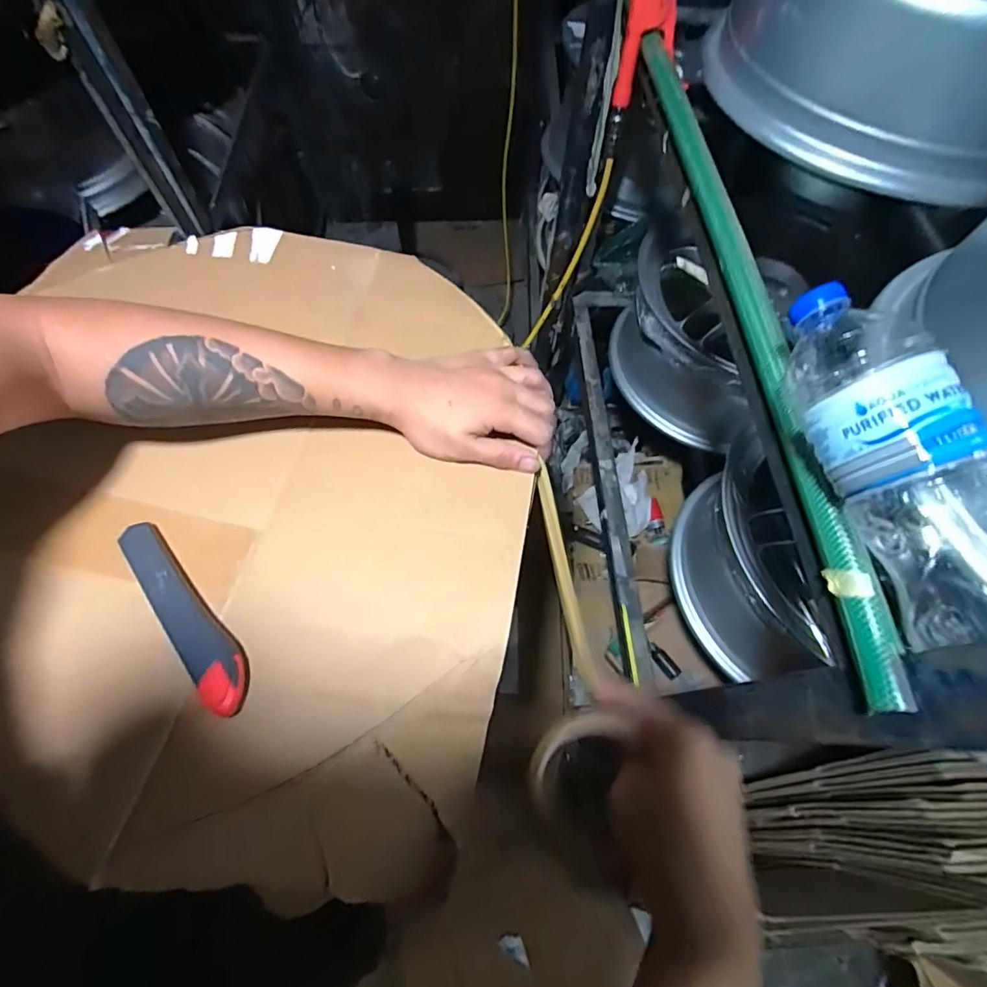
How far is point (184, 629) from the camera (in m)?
0.318
